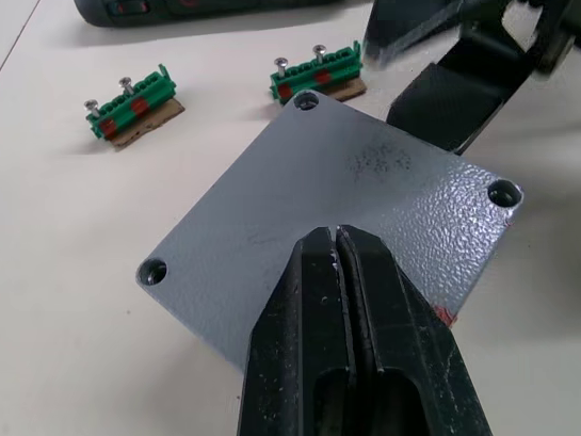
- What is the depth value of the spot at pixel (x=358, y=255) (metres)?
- The spot at pixel (x=358, y=255) is at a depth of 0.080 m.
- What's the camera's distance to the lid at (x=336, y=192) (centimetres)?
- The camera is separated from the lid at (x=336, y=192) by 11.5 cm.
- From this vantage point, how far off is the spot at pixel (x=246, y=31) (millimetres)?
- The distance from the camera to the spot at pixel (x=246, y=31) is 255 mm.
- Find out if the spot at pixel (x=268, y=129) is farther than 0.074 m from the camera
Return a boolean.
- true
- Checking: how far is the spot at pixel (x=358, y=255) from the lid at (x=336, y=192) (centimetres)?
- The distance of the spot at pixel (x=358, y=255) from the lid at (x=336, y=192) is about 3.8 cm.
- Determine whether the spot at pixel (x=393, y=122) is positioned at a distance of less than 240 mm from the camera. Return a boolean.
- true
